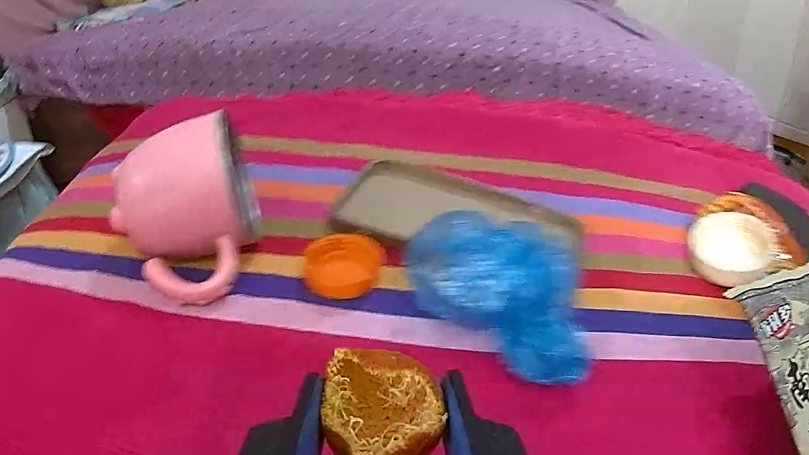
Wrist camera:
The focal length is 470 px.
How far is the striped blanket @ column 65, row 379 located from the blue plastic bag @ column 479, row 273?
19.8 cm
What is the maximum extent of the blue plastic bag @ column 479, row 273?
8.8 cm
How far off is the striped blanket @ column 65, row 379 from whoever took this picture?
18.1 cm
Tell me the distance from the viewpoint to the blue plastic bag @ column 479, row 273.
18.9 cm
